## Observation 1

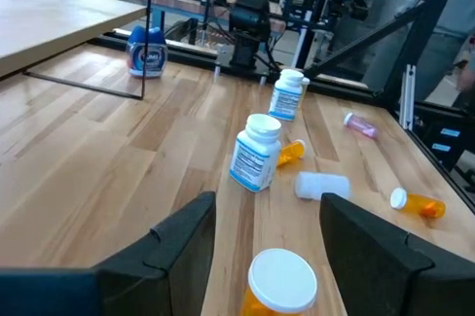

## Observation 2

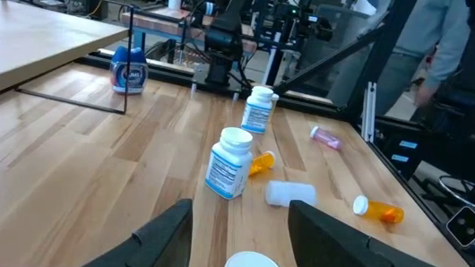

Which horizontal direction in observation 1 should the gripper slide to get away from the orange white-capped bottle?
Left
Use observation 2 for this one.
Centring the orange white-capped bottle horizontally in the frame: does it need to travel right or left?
Left
